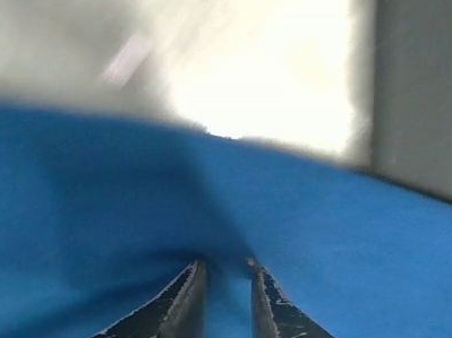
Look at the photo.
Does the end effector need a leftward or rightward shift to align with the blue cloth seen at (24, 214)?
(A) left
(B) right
(A) left

